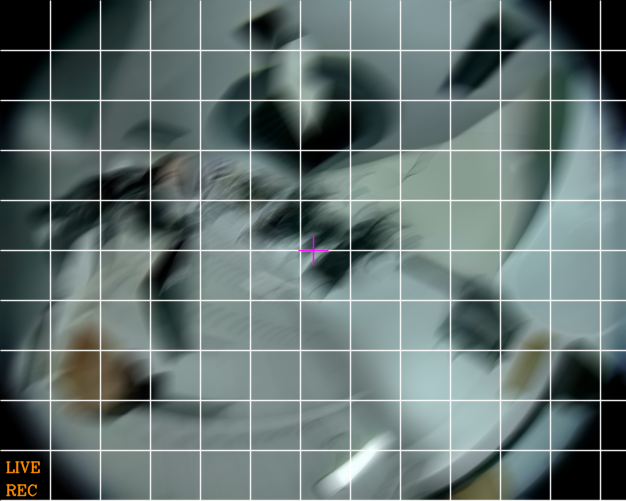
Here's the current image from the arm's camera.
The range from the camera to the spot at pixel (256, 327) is 2.51m.
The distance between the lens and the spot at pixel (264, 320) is 2.58m.
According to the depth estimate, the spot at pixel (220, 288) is 2.84m from the camera.
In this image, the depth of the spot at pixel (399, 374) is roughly 1.83m.
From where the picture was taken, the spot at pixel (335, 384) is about 2.26m away.
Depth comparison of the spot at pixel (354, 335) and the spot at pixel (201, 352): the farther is the spot at pixel (354, 335).
